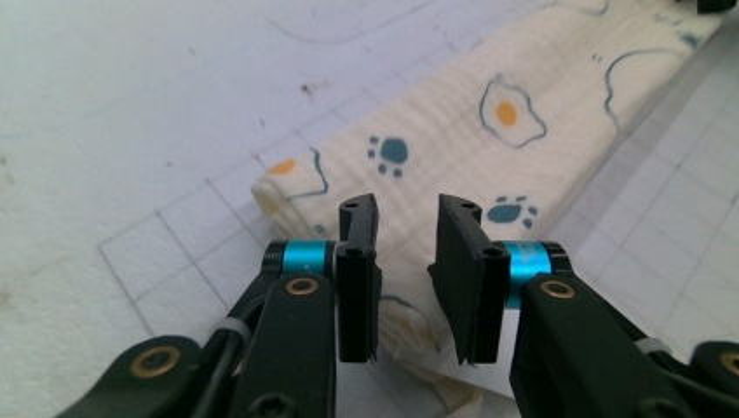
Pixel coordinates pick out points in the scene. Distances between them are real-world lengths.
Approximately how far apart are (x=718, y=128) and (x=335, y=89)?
18.7cm

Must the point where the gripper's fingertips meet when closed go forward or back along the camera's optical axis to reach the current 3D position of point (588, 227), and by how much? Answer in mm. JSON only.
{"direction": "forward", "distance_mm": 31}

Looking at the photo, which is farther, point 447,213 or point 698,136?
point 698,136

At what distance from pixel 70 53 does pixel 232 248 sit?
0.410 ft

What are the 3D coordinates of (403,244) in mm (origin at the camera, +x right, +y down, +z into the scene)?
(9, 10, 104)

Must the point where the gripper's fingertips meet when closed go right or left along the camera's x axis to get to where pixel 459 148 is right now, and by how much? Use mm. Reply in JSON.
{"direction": "right", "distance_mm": 20}

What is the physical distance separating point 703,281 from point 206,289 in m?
0.173

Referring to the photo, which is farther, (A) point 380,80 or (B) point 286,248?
(A) point 380,80

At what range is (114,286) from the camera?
0.114 metres

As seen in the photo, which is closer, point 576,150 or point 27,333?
point 27,333

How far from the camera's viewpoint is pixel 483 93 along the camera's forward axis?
0.140m

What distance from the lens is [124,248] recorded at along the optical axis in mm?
121

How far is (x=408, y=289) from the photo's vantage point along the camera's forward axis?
0.095 metres

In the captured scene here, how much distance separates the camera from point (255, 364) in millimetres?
51

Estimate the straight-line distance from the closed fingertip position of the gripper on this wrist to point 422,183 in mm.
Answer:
16

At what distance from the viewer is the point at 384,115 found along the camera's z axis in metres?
0.122

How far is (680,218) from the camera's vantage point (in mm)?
151

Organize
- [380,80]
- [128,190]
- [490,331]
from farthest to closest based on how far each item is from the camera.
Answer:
1. [380,80]
2. [128,190]
3. [490,331]

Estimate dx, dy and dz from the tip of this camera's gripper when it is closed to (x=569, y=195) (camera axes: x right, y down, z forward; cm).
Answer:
(5.7, -1.2, 1.2)

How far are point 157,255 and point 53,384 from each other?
0.041 m

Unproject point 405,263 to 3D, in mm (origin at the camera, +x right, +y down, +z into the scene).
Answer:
(9, 15, 101)

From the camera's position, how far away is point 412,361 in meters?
0.106

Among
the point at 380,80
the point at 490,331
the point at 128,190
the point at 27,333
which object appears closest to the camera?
the point at 490,331

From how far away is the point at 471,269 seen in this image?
7.3 cm

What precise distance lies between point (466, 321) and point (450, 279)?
0.038 ft

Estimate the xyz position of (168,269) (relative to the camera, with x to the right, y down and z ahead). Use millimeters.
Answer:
(-63, 19, 118)

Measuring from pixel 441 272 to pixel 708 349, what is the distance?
0.048m
